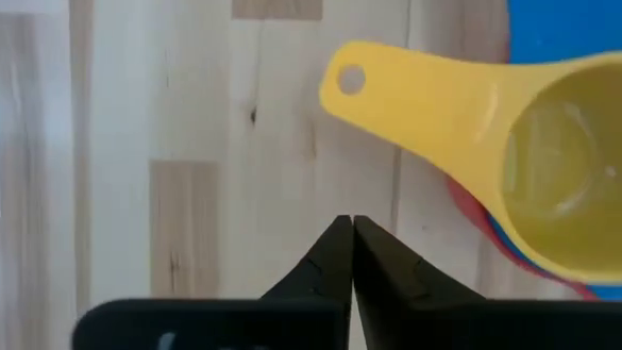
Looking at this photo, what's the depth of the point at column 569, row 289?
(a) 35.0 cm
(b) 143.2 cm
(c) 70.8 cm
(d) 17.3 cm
d
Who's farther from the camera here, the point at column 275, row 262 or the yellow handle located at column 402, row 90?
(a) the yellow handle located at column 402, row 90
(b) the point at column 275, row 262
b
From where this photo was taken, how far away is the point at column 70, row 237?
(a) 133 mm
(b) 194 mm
b
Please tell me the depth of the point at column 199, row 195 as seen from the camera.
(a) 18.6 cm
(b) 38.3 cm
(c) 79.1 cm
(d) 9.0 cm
a
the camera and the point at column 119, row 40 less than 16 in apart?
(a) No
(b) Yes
b
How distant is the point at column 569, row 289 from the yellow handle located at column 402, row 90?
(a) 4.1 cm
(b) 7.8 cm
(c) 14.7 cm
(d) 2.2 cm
c
